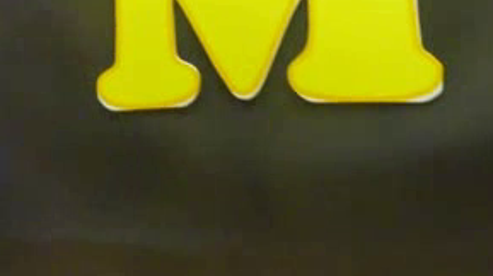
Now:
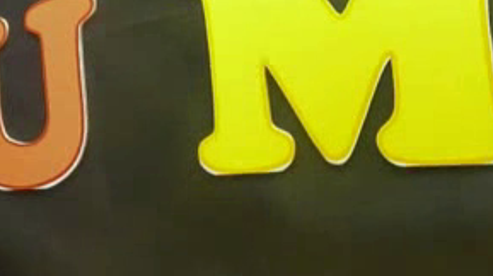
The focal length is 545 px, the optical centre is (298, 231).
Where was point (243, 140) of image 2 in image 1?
[144, 73]
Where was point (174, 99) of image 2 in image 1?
[76, 34]
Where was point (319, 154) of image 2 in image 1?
[226, 88]
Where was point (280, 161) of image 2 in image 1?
[184, 95]
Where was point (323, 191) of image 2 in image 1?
[229, 133]
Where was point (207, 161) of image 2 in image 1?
[105, 95]
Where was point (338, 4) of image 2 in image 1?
out of view
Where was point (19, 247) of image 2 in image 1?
out of view
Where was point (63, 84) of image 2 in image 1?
out of view
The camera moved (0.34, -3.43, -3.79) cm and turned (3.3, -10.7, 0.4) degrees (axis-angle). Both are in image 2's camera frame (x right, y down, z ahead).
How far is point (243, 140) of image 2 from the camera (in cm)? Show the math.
Match in image 1: (144, 73)
Lens distortion: too large to triangulate
Estimated depth ~ 59.6 cm
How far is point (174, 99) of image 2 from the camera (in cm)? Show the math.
Match in image 1: (76, 34)
Lens distortion: too large to triangulate
Estimated depth ~ 60.6 cm
